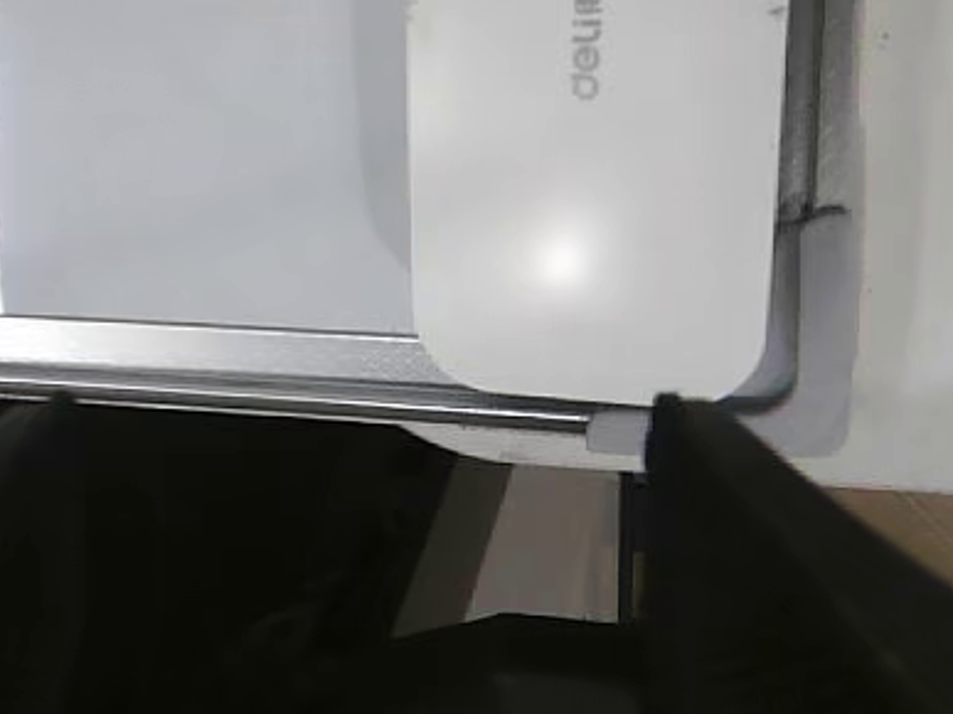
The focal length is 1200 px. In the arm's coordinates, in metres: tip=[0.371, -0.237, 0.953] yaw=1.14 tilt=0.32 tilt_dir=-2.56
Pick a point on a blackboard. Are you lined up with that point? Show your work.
Blackboard: pixel (65, 3)
Going straight down, the gripper lands at: (489, 241)
Gap right in the picture ~ -0.096 m
Gap up in the picture ~ 0.036 m
Picture right, in the arm's axes = (cos(yaw), sin(yaw)) = (cos(1.14), sin(1.14)) = (0.418, 0.909)
Picture up, in the arm's axes = (-sin(yaw), cos(yaw)) = (-0.909, 0.418)
Move = gap right * picture right + gap up * picture up = -0.096 * (0.418, 0.909) + 0.036 * (-0.909, 0.418) = (-0.073, -0.072) m
Target = tip + move = (0.371, -0.237) + (-0.073, -0.072) = (0.298, -0.309) m
Distance to move = sqrt((-0.073)**2 + (-0.072)**2) = 0.103 m
Lined up (within 0.02 m)? 0.103 >= 0.02, so no
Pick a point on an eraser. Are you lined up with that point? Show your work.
Eraser: pixel (607, 126)
Going straight down, the gripper lands at: (489, 241)
Gap right in the picture ~ 0.019 m
Gap up in the picture ~ 0.021 m
Picture right, in the arm's axes = (cos(yaw), sin(yaw)) = (cos(1.14), sin(1.14)) = (0.418, 0.909)
Picture up, in the arm's axes = (-sin(yaw), cos(yaw)) = (-0.909, 0.418)
Move = gap right * picture right + gap up * picture up = 0.019 * (0.418, 0.909) + 0.021 * (-0.909, 0.418) = (-0.011, 0.026) m
Target = tip + move = (0.371, -0.237) + (-0.011, 0.026) = (0.360, -0.211) m
Distance to move = sqrt((-0.011)**2 + 0.026**2) = 0.028 m
Lined up (within 0.02 m)? 0.028 >= 0.02, so no
